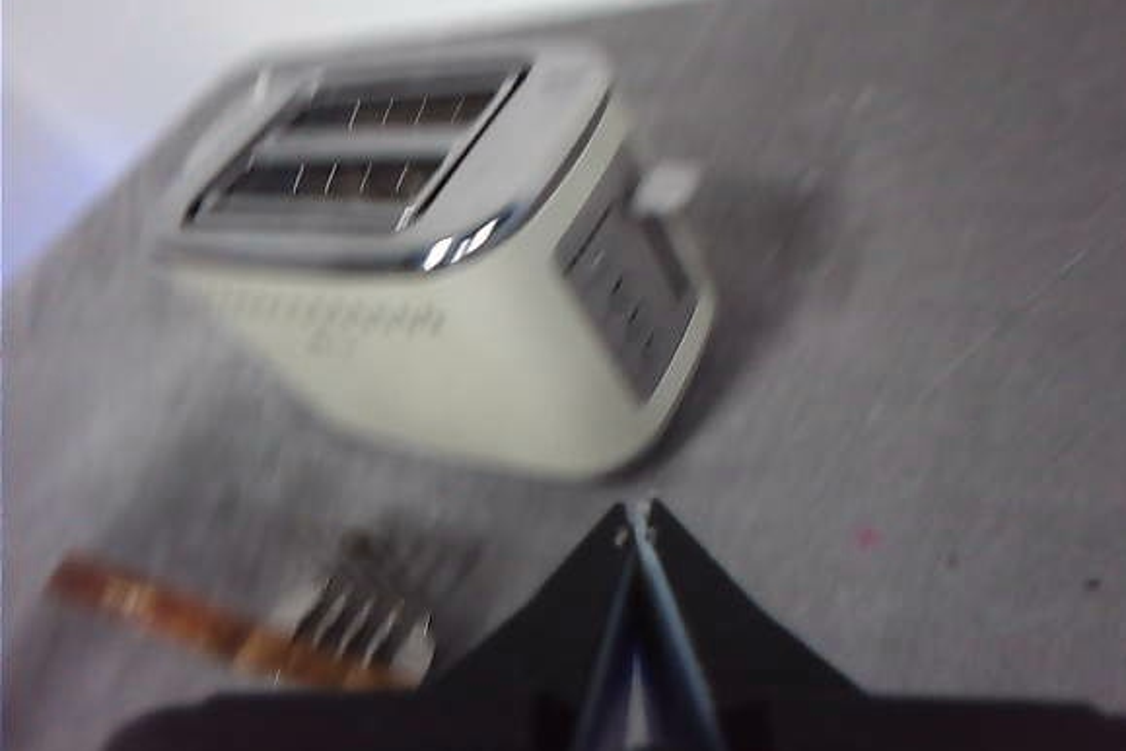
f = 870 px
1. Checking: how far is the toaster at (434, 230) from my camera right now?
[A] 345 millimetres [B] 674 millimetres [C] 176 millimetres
[A]
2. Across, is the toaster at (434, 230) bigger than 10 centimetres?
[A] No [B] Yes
[B]
